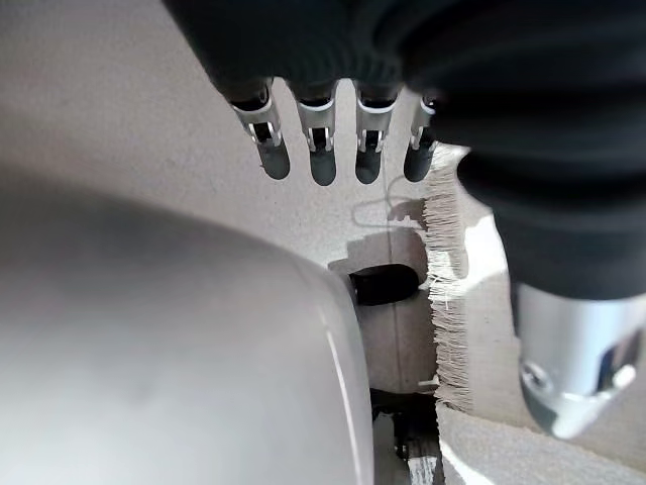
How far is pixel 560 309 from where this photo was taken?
0.290 ft

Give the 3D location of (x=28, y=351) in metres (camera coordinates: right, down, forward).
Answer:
(-0.094, 0.028, 0.099)

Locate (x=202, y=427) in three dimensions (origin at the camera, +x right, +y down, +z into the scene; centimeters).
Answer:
(-4.9, 6.4, 12.1)

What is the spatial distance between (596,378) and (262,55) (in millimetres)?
131

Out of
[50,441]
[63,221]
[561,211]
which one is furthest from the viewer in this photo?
[63,221]

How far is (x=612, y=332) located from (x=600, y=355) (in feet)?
0.033

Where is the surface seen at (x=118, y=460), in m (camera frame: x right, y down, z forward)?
(-0.066, 0.063, 0.099)

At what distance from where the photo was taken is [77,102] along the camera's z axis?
0.665 meters

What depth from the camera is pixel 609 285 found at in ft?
0.249

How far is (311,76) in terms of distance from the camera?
7.5 cm

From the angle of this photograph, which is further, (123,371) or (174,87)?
(174,87)

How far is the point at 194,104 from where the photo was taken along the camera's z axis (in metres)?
0.644

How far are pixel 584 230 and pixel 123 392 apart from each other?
0.459ft

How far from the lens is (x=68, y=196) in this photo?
142 millimetres

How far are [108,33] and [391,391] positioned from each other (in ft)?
3.002

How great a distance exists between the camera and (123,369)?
0.371ft

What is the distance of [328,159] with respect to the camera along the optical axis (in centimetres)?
17.8

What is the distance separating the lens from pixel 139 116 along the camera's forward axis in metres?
0.655

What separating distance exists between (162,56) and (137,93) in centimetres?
9.1

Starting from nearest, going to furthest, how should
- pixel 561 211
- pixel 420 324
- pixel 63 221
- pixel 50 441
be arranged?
pixel 561 211, pixel 50 441, pixel 63 221, pixel 420 324

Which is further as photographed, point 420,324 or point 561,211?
point 420,324

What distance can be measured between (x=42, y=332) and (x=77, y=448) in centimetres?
3.9
